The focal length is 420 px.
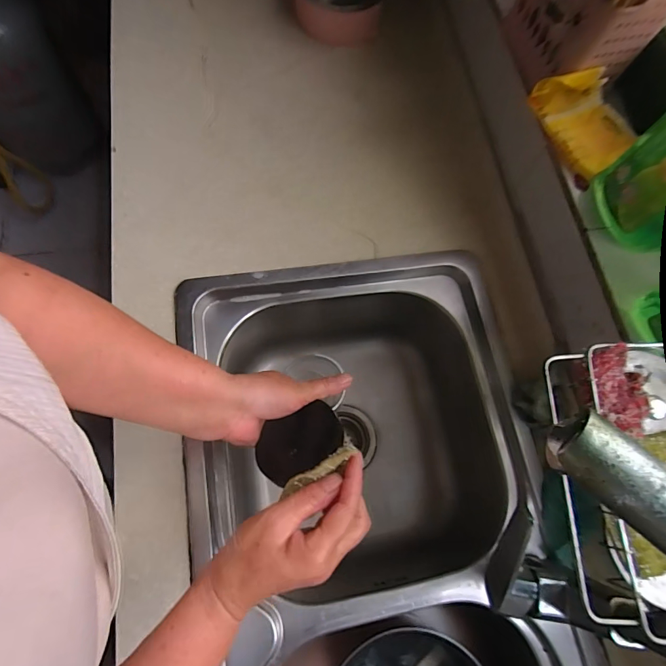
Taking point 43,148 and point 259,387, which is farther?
point 43,148

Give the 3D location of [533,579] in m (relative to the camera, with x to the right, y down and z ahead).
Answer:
(0.176, 0.216, 0.364)

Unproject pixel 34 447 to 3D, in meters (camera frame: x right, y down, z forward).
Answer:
(-0.155, 0.059, 0.216)

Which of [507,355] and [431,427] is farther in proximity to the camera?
[431,427]

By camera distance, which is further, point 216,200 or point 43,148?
point 43,148

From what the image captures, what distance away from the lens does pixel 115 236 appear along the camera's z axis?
54.6 centimetres

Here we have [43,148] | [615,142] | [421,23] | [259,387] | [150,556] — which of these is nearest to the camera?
[259,387]

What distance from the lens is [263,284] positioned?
0.537 m

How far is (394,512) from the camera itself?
0.629 metres

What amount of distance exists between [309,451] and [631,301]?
35.4 cm

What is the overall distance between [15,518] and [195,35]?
2.515ft

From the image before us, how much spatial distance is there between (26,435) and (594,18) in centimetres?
59.0

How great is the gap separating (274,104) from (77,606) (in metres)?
0.653

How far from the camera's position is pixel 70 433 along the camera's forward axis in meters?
0.258

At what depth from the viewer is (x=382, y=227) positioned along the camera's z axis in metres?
0.590

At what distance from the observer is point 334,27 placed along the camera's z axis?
26.60 inches

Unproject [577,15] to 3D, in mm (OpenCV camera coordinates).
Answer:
(252, -327, 427)

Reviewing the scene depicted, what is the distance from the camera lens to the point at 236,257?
1.793ft

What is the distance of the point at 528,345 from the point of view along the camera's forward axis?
1.713 ft

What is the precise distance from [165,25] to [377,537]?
0.896 m

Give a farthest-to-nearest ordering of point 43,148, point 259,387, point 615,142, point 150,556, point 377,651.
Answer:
point 43,148
point 377,651
point 615,142
point 150,556
point 259,387

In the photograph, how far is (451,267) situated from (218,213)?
33.0 cm

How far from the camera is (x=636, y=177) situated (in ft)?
1.322
